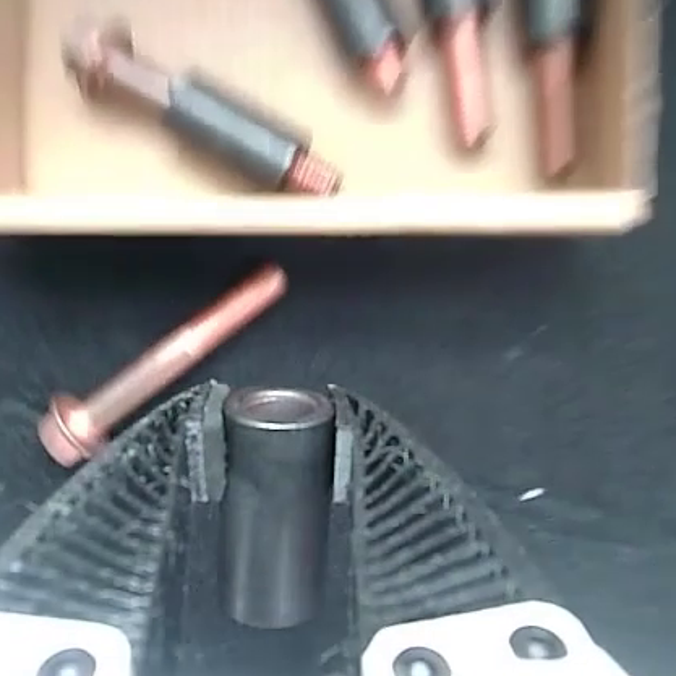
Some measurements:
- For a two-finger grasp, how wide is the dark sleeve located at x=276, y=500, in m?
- Looks like 0.018m.
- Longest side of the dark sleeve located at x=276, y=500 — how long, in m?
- I'd say 0.042m.
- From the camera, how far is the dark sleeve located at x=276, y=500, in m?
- I'd say 0.123m.
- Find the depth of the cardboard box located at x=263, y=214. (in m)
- Around 0.166m.
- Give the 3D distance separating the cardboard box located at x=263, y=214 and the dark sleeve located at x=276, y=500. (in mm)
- 68mm
